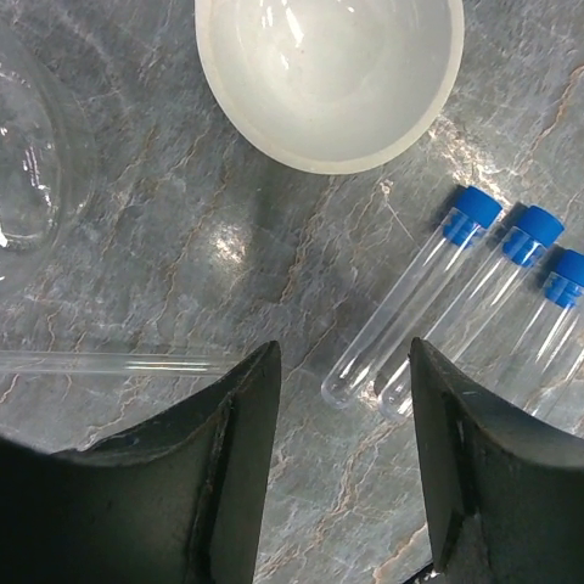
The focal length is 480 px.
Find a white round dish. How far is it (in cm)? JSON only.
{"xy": [331, 84], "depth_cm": 12.6}
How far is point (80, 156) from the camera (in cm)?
14.1
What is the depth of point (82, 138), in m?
0.140
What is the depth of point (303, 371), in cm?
16.4
